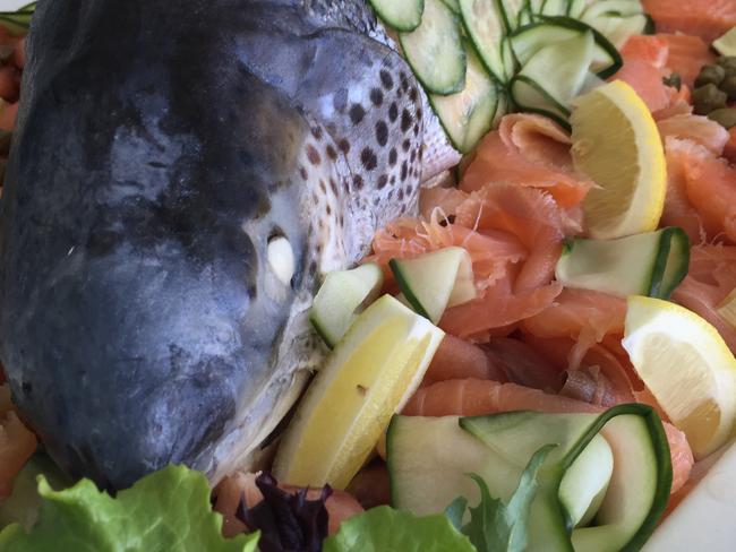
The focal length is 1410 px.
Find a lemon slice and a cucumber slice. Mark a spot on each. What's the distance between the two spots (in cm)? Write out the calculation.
Lemon slice: pixel (356, 395), depth ≈ 44.1 cm
Cucumber slice: pixel (627, 264), depth ≈ 49.4 cm
Gap in the image plane ≈ 10.4 cm
Depth gap = 49.4 - 44.1 = 5.3 cm
Total distance = sqrt(gap in the image plane^2 + depth gap^2) = sqrt(10.4^2 + 5.3^2) = 11.7 cm
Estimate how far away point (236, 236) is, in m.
0.415
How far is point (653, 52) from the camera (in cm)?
63.3
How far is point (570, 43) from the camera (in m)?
0.606
